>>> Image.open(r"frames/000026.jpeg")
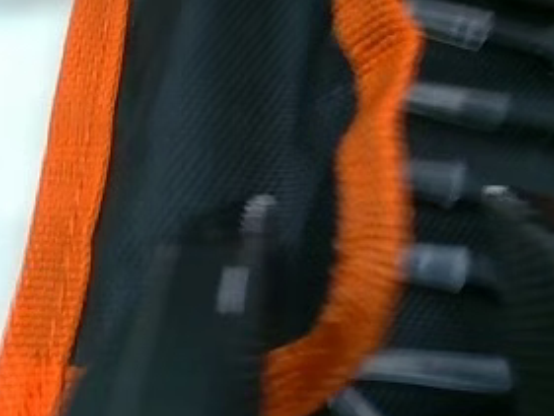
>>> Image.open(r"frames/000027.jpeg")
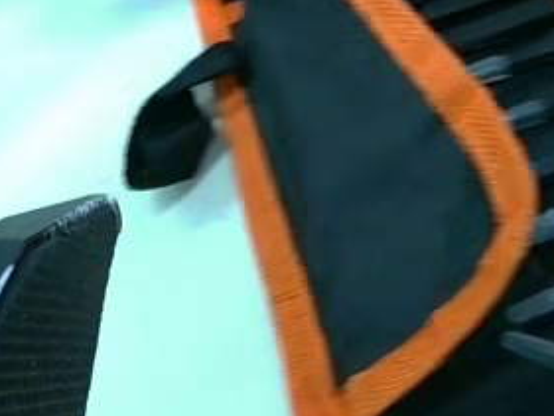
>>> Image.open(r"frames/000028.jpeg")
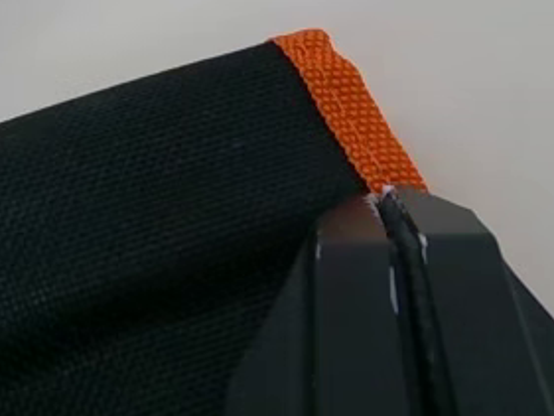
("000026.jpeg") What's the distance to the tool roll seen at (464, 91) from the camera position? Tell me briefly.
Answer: About 13.2cm.
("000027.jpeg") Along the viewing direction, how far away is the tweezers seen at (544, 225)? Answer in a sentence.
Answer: It's about 15.0cm away.
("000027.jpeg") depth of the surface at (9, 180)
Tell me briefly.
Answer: 23.9cm.
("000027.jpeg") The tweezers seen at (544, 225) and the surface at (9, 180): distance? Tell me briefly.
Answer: Looks like 16.3cm.
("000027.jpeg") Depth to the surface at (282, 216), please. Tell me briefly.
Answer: 17.4cm, roughly.
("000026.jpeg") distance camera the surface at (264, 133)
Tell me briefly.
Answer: 11.3cm or so.
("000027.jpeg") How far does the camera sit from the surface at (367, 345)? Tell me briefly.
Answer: Close to 14.6cm.
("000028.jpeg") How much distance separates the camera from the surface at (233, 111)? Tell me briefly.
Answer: Estimated at 11.3cm.
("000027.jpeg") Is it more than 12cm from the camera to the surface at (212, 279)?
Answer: Yep.
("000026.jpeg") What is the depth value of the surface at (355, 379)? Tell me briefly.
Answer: Approximately 10.4cm.
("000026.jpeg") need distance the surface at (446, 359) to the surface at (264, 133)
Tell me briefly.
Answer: Approximately 4.1cm.
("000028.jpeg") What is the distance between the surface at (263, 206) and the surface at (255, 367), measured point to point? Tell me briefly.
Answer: 4.1cm or so.
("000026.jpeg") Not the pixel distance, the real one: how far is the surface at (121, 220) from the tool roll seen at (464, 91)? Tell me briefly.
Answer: Approximately 6.3cm.
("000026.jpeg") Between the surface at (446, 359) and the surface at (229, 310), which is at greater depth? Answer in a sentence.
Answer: The more distant is the surface at (446, 359).
